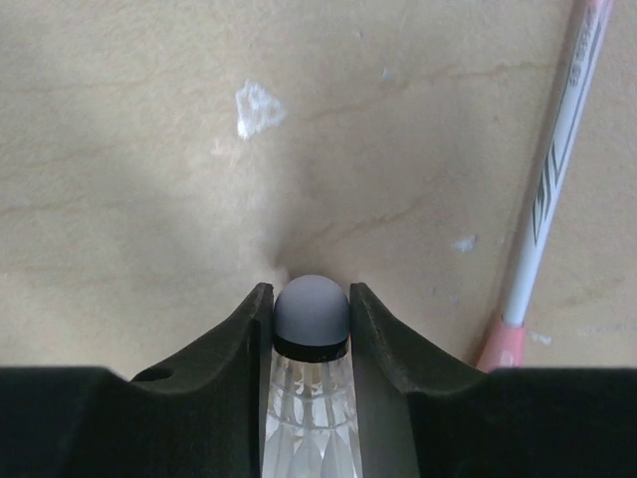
* **desk (x, y):** (x=86, y=149)
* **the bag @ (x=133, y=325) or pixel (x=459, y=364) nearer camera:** Not found.
* **distance from the shuttlecock @ (x=311, y=318) to pixel (x=319, y=304):** 0.5 centimeters.
